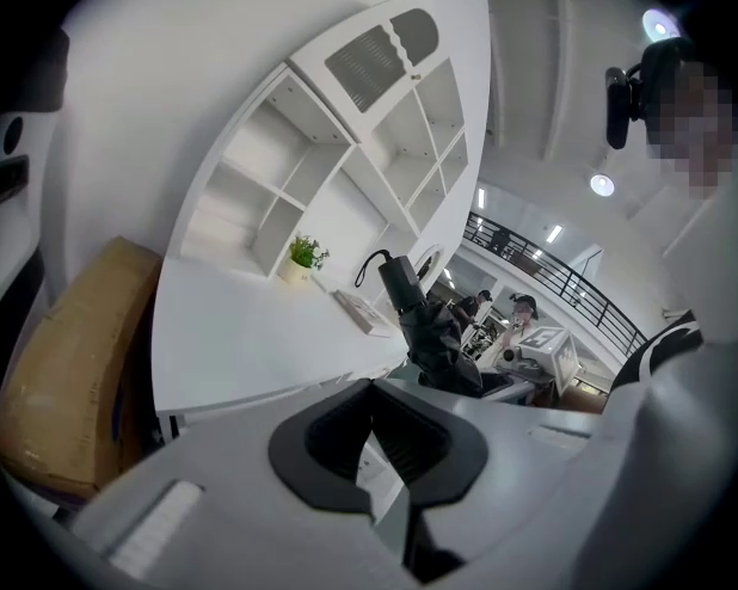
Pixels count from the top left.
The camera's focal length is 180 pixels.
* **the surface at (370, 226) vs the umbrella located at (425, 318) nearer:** The umbrella located at (425, 318).
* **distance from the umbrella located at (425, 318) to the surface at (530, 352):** 18 cm.
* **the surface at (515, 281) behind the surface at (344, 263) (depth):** 247 cm.
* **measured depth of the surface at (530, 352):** 19 cm.
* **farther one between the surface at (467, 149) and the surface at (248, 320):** The surface at (467, 149).
